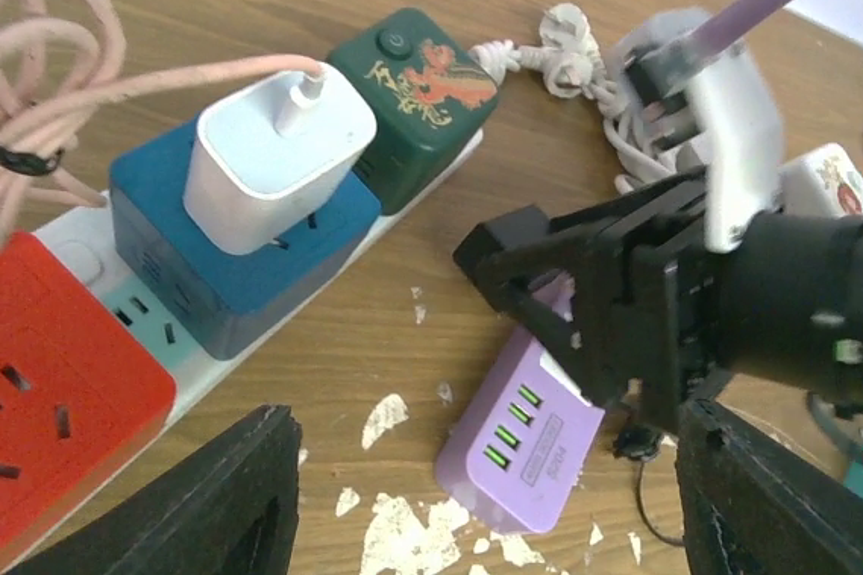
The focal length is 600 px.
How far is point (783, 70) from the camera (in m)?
0.584
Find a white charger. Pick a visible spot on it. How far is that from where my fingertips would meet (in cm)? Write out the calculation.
Where the fingertips would meet: pixel (487, 439), depth: about 9.5 cm
White charger: pixel (278, 144), depth: about 14.1 cm
Ahead = object depth - fingertip depth = 14.1 - 9.5 = 4.6 cm
Right of the fingertips: about -4.9 cm
Down from the fingertips: about -5.3 cm
Straight-line distance = sqrt(ahead^2 + right^2 + down^2) = sqrt(4.6^2 + (-4.9)^2 + (-5.3)^2) = 8.6 cm
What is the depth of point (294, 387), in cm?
24.6
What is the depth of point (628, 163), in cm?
38.9
